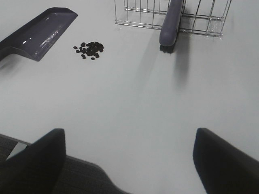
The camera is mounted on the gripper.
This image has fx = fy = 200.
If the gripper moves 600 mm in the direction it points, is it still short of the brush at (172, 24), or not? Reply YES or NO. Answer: NO
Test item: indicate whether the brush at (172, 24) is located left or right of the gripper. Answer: right
